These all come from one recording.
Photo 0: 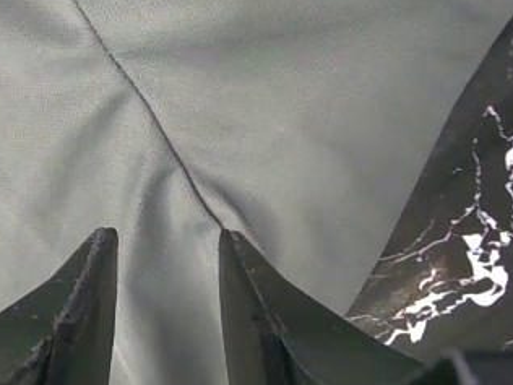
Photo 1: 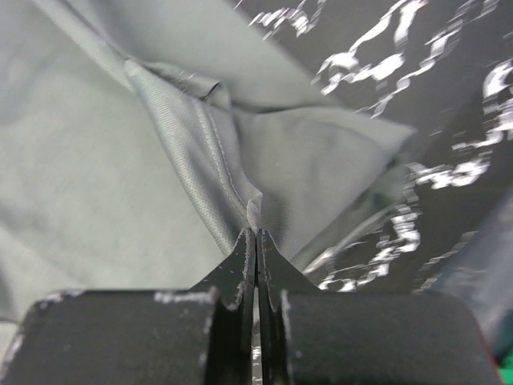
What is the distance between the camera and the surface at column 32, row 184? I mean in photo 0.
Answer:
9.1 inches
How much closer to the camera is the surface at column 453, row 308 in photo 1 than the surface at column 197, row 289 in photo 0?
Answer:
8.6 inches
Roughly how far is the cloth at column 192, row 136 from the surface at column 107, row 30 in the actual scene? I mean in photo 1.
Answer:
4.3 inches
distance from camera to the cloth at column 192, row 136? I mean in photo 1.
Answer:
8.0 inches
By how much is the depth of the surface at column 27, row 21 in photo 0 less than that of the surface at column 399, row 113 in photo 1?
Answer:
1.5 inches
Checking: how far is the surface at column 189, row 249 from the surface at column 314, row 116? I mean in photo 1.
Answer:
5.7 inches
